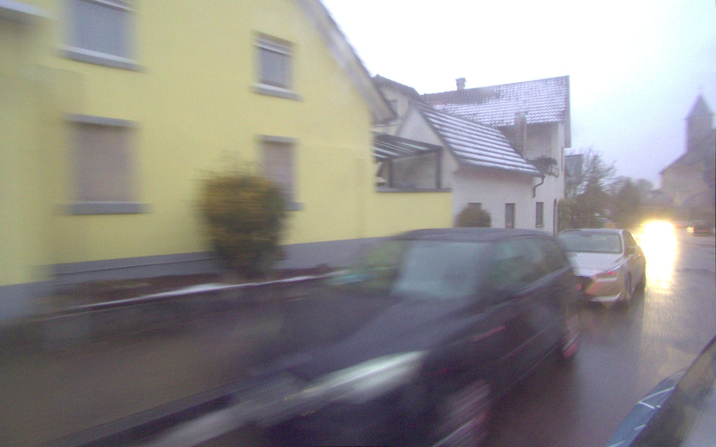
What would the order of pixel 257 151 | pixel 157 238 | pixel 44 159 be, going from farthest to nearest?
pixel 257 151
pixel 157 238
pixel 44 159

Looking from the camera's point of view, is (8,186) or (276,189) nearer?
(8,186)

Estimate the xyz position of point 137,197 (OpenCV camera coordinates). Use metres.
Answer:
(-4.18, -0.40, 7.16)

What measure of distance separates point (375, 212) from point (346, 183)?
1333 millimetres

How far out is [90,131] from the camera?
668 cm

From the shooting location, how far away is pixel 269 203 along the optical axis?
7.19 meters

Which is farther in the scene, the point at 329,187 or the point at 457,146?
the point at 457,146

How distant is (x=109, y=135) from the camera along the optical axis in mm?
6875

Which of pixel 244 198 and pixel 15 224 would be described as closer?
pixel 15 224

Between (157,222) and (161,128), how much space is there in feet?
5.94

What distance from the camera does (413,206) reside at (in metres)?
11.4

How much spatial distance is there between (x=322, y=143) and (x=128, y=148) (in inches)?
174

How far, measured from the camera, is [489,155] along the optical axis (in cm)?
1358

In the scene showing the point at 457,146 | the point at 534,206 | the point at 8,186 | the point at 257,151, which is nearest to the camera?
the point at 8,186

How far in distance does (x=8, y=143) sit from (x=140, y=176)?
8.51 ft

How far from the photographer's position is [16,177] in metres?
4.70

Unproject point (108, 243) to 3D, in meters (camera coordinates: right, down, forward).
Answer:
(-4.55, 0.44, 6.88)

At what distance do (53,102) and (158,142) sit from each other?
1681 millimetres

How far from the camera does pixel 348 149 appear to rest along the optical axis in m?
10.3

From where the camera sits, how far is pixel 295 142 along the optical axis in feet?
30.0

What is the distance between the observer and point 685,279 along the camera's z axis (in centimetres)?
1010

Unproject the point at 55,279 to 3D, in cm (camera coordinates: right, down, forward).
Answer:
(-517, 100, 642)

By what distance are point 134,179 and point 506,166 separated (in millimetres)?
12042
